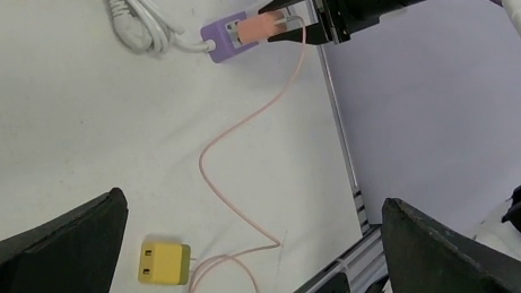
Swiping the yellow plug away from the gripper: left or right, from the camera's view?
left
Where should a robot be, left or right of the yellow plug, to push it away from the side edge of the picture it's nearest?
left
